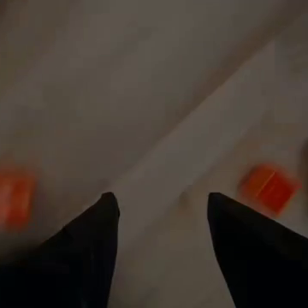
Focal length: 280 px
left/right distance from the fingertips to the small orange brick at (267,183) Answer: right: 3.7 in
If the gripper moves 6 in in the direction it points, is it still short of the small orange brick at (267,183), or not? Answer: no
